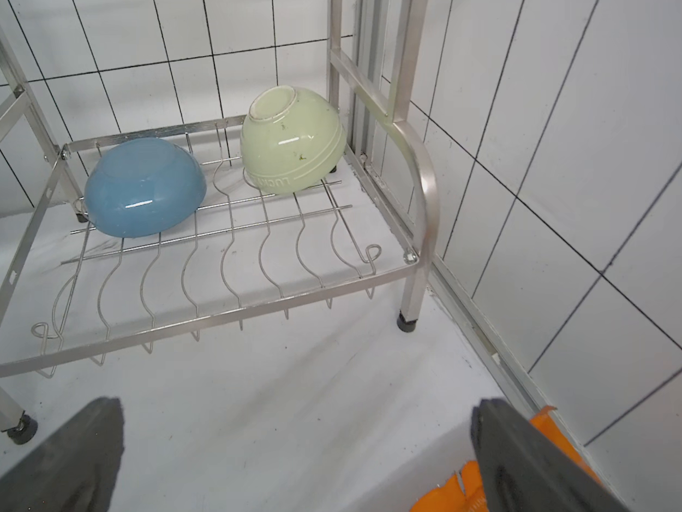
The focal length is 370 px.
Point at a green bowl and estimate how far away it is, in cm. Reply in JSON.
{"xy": [293, 138], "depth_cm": 34.6}
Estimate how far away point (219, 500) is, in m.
0.241
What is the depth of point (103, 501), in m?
0.083
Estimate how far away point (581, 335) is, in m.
0.278
